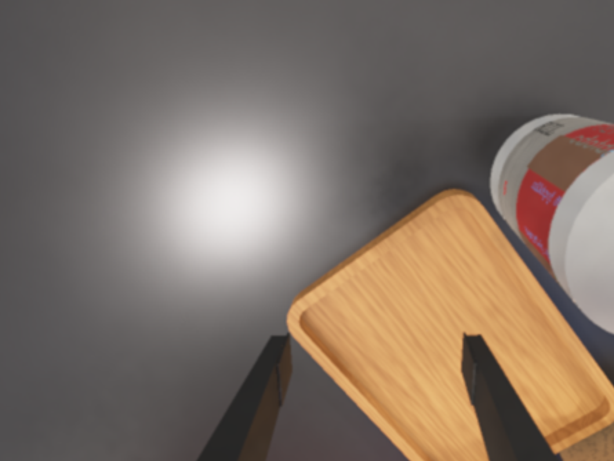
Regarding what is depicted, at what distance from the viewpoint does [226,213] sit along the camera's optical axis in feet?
0.78

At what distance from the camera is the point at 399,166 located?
21.3 centimetres

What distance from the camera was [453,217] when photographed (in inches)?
8.43

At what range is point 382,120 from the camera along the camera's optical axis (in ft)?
0.68

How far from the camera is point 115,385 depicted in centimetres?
28.5

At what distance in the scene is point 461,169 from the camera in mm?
208

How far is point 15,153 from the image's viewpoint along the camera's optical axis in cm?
24.3

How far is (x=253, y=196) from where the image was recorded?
9.08 inches

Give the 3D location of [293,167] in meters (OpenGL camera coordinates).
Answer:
(-0.005, 0.031, -0.222)
